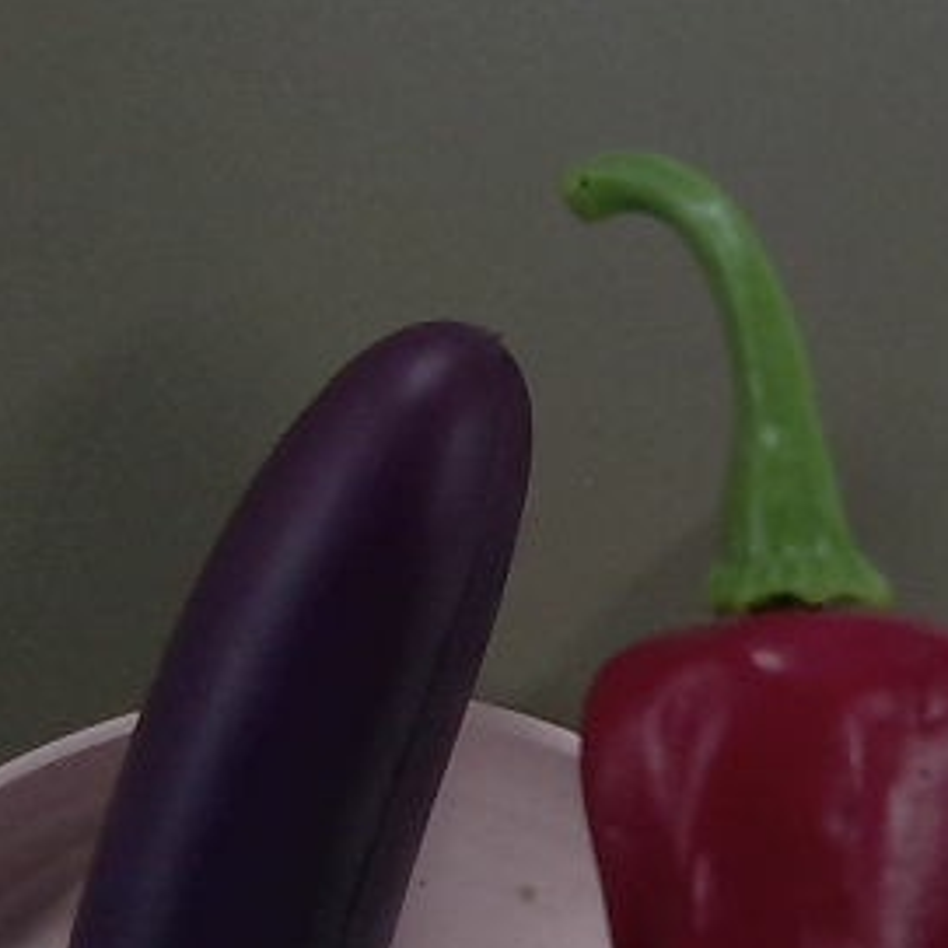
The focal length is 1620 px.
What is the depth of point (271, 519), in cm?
21.2
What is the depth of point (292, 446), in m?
0.217
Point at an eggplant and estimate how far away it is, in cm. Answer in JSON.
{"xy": [327, 652], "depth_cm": 20.7}
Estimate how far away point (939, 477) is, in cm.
28.9
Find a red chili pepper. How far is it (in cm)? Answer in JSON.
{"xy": [823, 806], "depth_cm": 12.6}
